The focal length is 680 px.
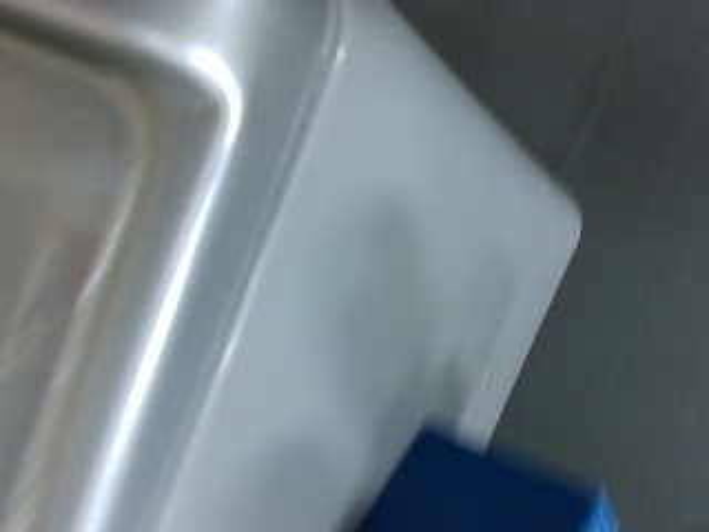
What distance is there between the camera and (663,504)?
347 millimetres

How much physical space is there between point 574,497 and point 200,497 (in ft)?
0.25

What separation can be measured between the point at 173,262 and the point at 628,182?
34.6 centimetres

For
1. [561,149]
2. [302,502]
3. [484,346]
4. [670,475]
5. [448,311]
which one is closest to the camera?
[302,502]

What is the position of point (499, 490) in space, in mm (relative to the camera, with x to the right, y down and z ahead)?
(26, 45, 133)

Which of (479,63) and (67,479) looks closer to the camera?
(67,479)

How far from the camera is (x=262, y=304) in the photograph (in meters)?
0.08

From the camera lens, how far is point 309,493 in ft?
0.36

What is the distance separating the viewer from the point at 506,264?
0.16m

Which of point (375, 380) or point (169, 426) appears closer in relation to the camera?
point (169, 426)

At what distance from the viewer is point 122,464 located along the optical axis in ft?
0.23

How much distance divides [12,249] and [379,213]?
4.6 centimetres

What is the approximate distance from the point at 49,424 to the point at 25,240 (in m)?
0.02

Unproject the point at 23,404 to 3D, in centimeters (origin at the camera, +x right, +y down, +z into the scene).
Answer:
(-3.4, 1.4, 6.7)

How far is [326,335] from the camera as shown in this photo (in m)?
0.09

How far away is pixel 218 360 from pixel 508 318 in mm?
123

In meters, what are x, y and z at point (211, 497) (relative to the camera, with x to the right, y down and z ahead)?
(-0.019, 0.029, 0.084)

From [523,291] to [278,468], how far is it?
111 millimetres

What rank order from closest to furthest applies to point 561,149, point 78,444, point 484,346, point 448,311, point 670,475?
point 78,444
point 448,311
point 484,346
point 670,475
point 561,149

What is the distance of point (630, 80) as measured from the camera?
372mm

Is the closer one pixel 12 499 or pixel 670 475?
pixel 12 499

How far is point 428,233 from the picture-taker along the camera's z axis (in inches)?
4.38

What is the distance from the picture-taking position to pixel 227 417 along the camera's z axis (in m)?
0.08
